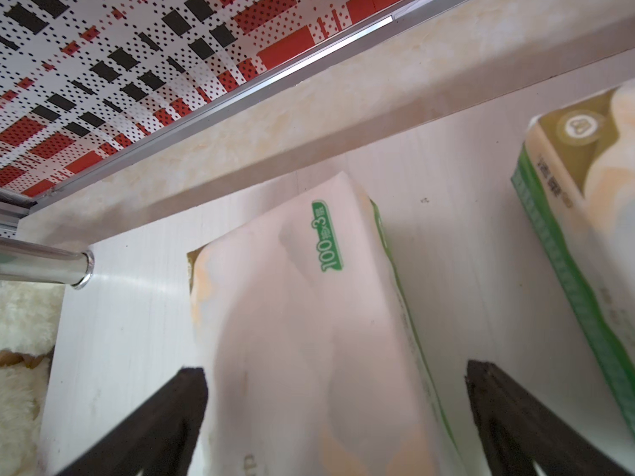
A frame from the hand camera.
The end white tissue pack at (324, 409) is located 1 centimetre from the end effector's fingertips.
